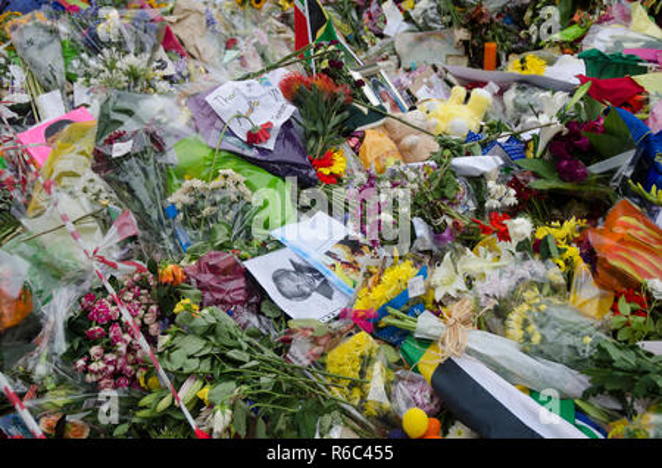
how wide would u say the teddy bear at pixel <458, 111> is 0.21 metres
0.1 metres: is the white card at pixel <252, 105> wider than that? Yes
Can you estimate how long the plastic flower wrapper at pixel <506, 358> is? 0.43 metres
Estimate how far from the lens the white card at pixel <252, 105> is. 1.88 metres
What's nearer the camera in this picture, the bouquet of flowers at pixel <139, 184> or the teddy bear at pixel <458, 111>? The bouquet of flowers
